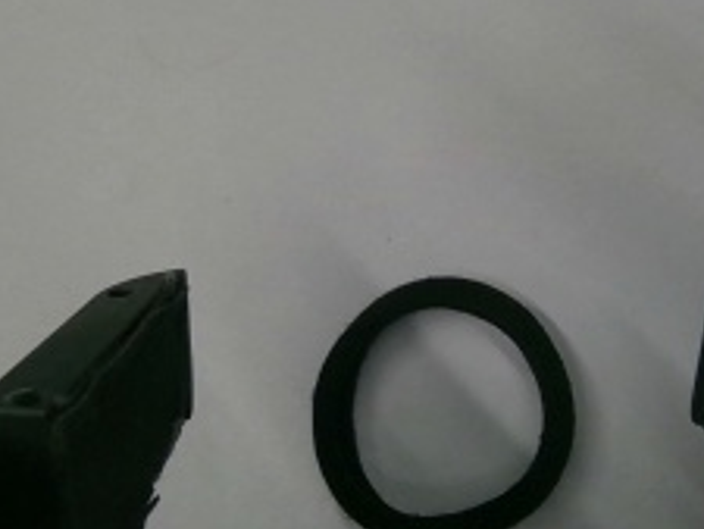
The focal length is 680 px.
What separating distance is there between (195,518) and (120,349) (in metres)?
0.066

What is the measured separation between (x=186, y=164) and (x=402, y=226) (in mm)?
55

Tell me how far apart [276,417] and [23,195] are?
0.296 feet

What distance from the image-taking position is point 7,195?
0.172 m

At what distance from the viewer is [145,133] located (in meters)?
0.164

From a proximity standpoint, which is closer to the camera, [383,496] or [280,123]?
[383,496]

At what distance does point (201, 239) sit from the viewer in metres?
0.149

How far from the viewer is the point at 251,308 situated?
140mm

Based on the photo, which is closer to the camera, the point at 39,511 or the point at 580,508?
the point at 39,511

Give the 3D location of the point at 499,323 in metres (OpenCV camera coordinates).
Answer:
(0.027, 0.011, 0.122)

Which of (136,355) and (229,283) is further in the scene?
(229,283)

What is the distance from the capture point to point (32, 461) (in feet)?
0.207

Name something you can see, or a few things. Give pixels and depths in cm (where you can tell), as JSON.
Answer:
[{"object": "worktop", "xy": [370, 70], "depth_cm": 14.9}, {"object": "ring", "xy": [442, 408]}]

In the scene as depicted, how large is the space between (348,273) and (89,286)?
0.203ft

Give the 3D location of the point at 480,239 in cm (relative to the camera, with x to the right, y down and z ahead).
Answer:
(2.5, -0.5, 12.9)

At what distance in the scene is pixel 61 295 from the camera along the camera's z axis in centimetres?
15.7

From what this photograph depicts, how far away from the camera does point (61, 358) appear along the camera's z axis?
7.3cm

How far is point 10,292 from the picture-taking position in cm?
16.2
